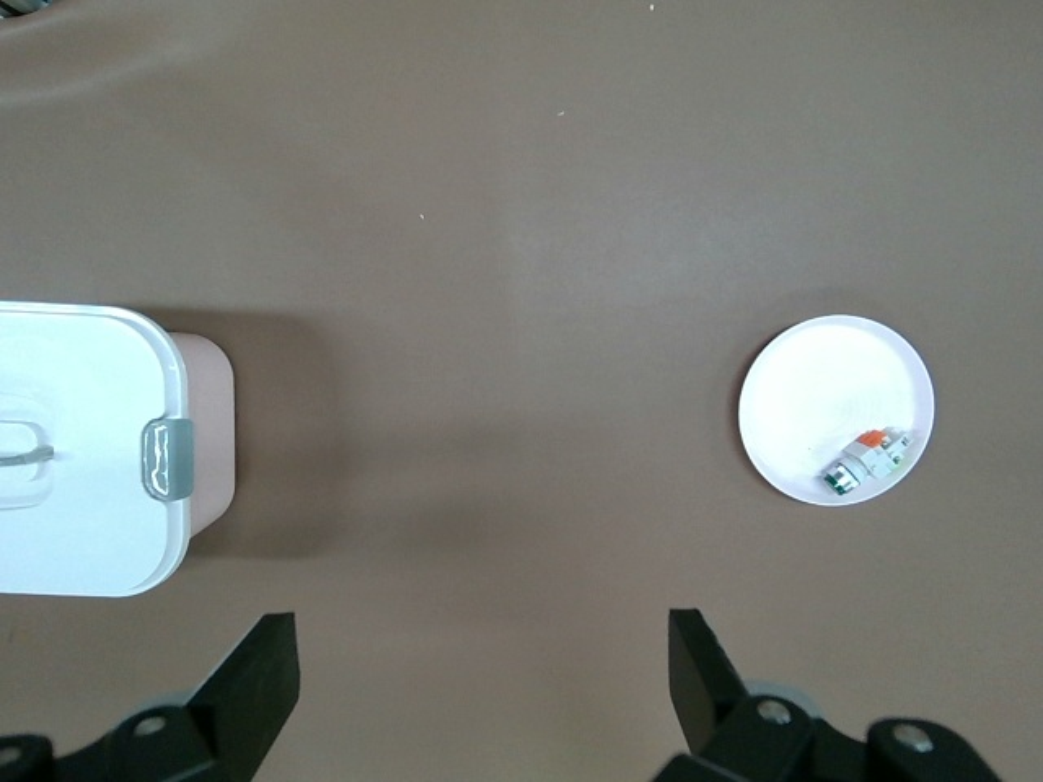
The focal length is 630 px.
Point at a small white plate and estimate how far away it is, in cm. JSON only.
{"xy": [838, 375], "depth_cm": 61.2}
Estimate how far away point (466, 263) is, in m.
0.63
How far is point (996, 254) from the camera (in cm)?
59.9
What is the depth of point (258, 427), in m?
0.65
